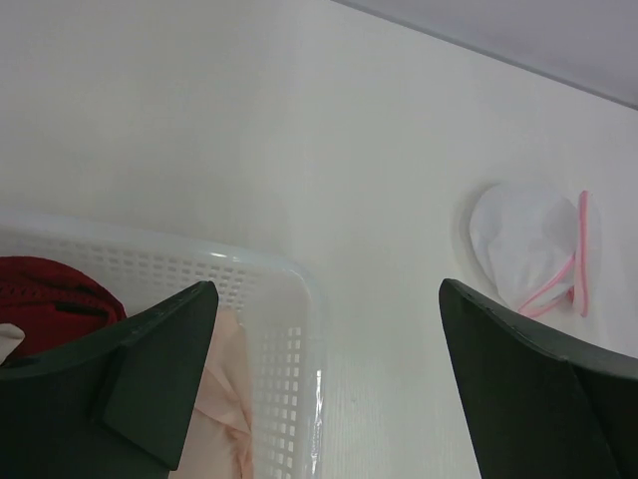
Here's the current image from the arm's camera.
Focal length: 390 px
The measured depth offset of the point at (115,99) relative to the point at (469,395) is 28 cm.
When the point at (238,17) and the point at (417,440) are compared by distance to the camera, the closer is the point at (417,440).
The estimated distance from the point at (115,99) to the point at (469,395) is 43 cm.
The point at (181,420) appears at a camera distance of 12 cm.
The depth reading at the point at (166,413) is 10 cm.
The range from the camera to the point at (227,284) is 32 cm.
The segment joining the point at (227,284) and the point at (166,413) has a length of 22 cm.
